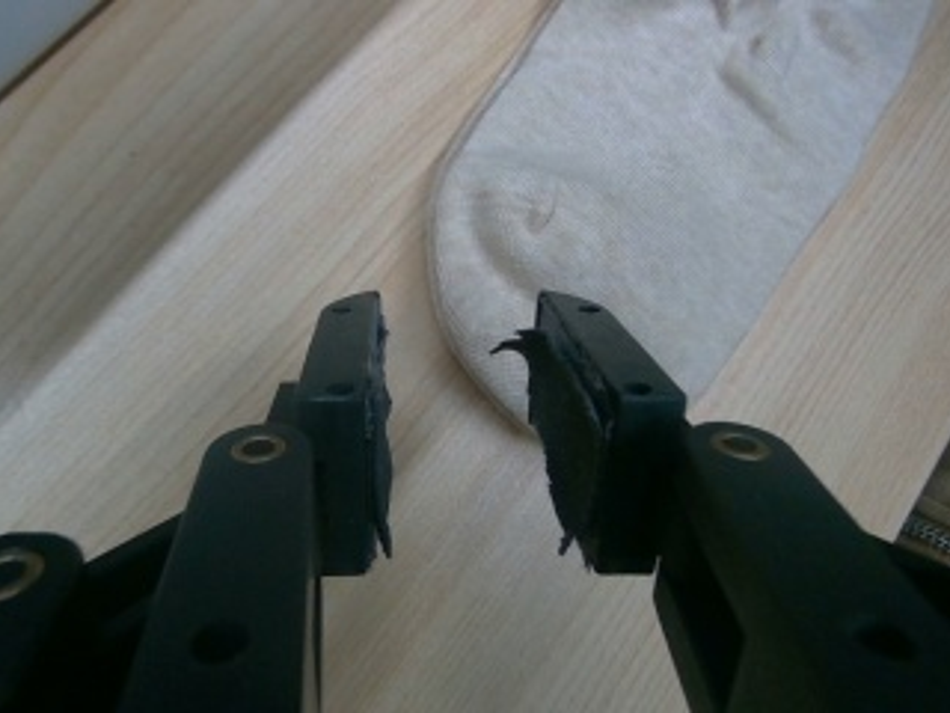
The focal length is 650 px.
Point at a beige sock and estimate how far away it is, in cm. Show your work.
Position in the image: (651, 161)
Endpoints: (512, 68), (793, 257)
Apparent span = sqrt((793 - 512)**2 + (257 - 68)**2) = 339 px
Actual span ~ 8.5 cm
Depth = focal length * actual span / apparent span = 650 * 8.5 / 339 = 16.3 cm
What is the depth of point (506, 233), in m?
0.146
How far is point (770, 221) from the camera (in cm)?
16.1
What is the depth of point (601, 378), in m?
0.082
